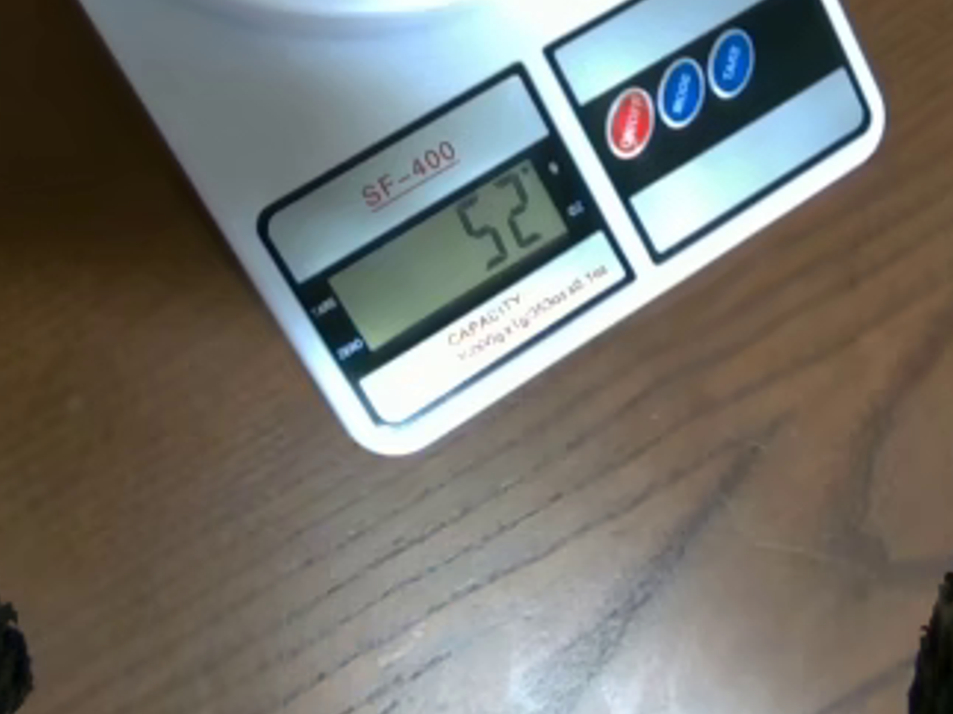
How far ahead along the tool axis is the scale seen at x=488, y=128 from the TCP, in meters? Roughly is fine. 0.13 meters or so.
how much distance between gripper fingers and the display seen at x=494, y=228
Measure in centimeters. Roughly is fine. Roughly 13 centimeters.
